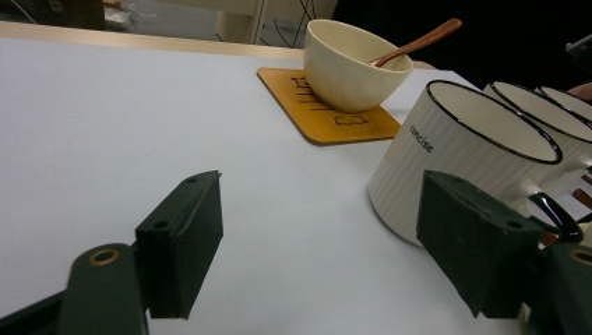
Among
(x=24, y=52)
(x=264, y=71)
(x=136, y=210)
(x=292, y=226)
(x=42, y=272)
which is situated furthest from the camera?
(x=264, y=71)

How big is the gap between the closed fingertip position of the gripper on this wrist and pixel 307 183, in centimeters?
12.4

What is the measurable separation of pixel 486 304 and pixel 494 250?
0.014 meters

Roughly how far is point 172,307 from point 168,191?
13.6cm

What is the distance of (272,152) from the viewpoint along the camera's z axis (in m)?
0.252

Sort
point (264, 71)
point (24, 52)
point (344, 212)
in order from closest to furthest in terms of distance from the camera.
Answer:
point (344, 212) < point (24, 52) < point (264, 71)

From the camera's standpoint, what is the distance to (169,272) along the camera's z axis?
6.4 centimetres

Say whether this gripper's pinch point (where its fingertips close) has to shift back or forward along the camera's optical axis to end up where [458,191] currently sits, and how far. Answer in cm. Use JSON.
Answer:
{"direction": "back", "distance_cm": 2.8}

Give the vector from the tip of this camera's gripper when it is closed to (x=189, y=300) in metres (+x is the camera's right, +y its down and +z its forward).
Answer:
(-0.035, 0.024, -0.043)

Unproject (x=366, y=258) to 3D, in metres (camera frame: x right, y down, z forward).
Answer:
(0.048, 0.061, 0.199)

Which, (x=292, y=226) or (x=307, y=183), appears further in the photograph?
(x=307, y=183)

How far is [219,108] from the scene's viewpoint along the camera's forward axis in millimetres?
277

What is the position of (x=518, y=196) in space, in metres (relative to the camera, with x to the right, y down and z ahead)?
(0.126, 0.016, 0.168)

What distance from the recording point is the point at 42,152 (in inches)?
7.22

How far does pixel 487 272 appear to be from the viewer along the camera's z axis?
0.070 metres

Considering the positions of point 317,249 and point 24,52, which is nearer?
point 317,249

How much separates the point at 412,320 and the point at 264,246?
0.097 meters

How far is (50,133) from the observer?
197 millimetres

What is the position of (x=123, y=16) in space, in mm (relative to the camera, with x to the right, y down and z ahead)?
(-1028, -910, 1803)

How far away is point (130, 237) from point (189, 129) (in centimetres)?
10.6

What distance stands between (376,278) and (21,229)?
0.195 m

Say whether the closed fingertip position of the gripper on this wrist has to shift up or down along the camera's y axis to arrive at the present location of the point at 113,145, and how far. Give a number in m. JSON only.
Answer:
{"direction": "up", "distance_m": 0.021}

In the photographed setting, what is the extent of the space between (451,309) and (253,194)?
0.485 ft

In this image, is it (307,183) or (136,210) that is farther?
(307,183)

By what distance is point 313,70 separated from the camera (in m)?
0.308

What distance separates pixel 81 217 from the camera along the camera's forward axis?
0.528 ft

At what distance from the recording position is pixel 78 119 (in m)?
0.214
